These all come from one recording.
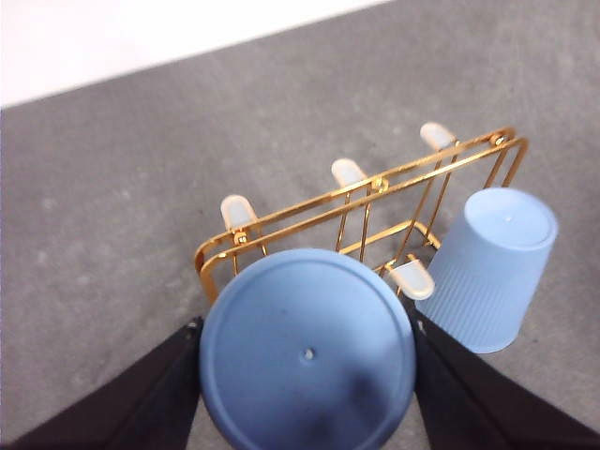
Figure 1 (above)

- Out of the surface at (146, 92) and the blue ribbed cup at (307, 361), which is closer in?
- the blue ribbed cup at (307, 361)
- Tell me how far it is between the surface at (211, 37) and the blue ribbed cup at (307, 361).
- 62.0 cm
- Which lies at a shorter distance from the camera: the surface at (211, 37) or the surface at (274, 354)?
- the surface at (274, 354)
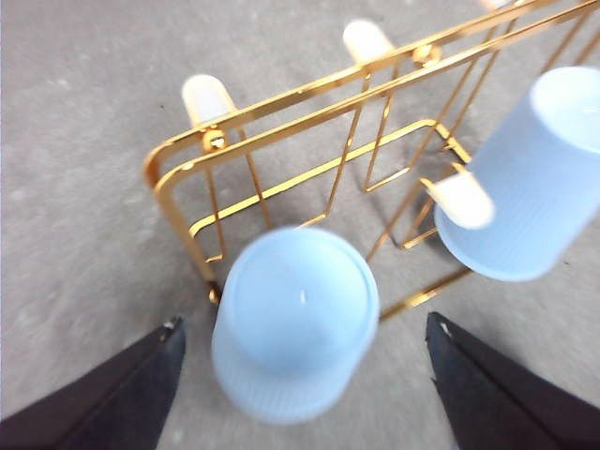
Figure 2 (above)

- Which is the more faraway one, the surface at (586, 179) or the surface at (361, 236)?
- the surface at (361, 236)
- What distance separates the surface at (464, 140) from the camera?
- 36.6 cm
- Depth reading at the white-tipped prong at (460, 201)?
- 17.8 cm
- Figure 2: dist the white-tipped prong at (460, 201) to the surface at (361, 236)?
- 15.1 cm
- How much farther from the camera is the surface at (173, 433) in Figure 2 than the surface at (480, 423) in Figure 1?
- 18.9 cm
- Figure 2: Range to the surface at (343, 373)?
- 16.3 cm
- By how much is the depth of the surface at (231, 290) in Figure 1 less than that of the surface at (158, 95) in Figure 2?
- 25.7 cm
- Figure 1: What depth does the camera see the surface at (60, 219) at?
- 45.3 cm
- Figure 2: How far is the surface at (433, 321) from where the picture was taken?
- 11.8 cm
